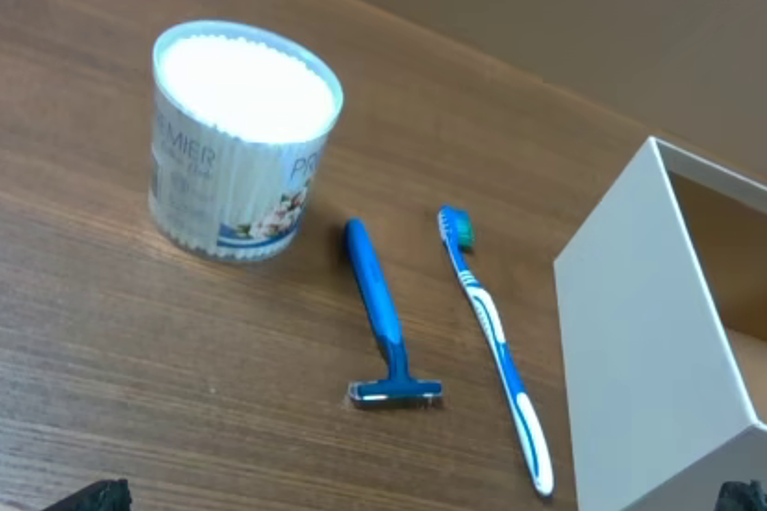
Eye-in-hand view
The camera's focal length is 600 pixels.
### What would you say the width of the round white-lidded jar is? Give it in mm.
~71 millimetres

### Could you tell me how long the round white-lidded jar is in the real world? Give it in mm.
~107 millimetres

### Which is more close to camera, the round white-lidded jar or the blue-and-white toothbrush?
the round white-lidded jar

### Give me the direct distance from the blue razor located at column 397, row 391 to the blue-and-white toothbrush located at column 451, row 217. Give it in mm.
~136 millimetres

